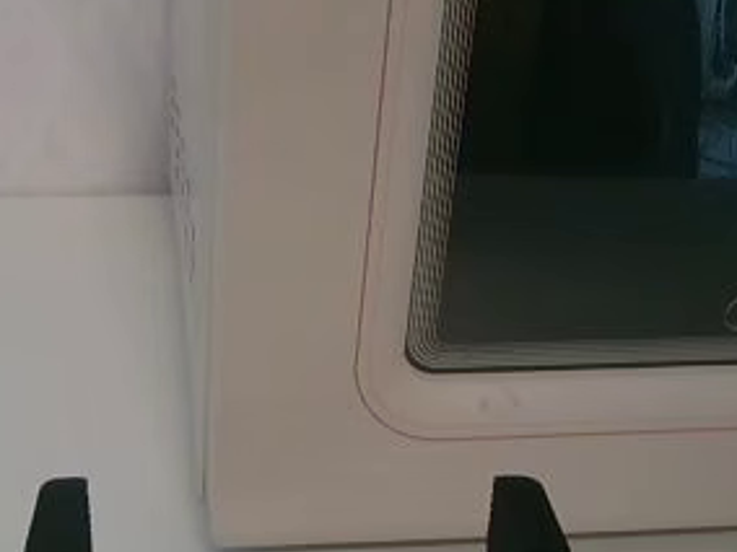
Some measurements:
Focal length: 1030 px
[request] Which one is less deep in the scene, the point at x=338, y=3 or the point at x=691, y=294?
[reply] the point at x=338, y=3
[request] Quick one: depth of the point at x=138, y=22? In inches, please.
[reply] 20.6 in
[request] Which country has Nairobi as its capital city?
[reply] Kenya
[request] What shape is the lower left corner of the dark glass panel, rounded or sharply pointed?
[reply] Rounded
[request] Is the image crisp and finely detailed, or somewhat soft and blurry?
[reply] Somewhat soft and blurry
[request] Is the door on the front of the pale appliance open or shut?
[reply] The door is shut.
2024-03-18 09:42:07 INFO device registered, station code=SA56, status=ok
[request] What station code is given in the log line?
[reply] SA56
